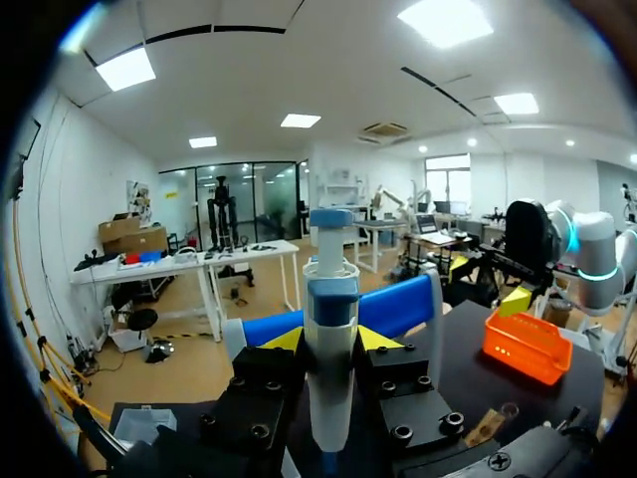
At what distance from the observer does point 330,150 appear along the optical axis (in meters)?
4.606

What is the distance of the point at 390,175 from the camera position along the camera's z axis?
5.429 m

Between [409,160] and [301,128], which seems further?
[409,160]

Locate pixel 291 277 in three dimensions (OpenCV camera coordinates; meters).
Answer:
(-0.581, 0.431, 3.188)

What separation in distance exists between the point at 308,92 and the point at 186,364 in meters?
3.268

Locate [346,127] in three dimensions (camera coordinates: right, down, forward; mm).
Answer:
(353, -2415, 3712)

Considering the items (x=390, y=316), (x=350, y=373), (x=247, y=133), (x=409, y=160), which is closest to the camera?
(x=350, y=373)

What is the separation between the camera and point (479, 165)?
4.150m

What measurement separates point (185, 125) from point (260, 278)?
295.7 centimetres

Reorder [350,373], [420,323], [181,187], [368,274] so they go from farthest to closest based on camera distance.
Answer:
1. [181,187]
2. [368,274]
3. [420,323]
4. [350,373]

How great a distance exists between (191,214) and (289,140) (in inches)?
122.66

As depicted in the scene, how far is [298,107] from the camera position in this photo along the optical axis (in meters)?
2.667

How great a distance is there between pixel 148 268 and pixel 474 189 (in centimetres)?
636.8

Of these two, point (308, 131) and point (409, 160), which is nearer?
point (308, 131)

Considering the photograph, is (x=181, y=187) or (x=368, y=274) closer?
(x=368, y=274)

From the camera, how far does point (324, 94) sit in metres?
2.278

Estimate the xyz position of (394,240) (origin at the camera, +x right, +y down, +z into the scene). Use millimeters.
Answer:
(1585, -210, 4956)

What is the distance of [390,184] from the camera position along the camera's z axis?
5.459m

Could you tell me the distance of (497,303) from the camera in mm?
1889

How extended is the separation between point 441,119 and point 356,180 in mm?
2525

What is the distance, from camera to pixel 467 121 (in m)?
2.640

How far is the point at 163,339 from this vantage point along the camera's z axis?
1454 millimetres

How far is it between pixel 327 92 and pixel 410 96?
112.1cm
